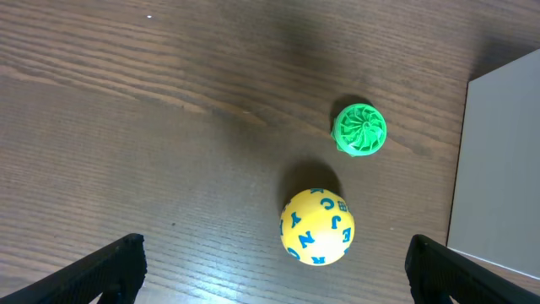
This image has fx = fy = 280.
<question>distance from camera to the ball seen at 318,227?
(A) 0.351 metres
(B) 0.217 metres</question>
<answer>B</answer>
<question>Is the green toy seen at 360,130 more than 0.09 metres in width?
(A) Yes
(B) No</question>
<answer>B</answer>
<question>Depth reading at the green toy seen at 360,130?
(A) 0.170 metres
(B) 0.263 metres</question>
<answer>B</answer>
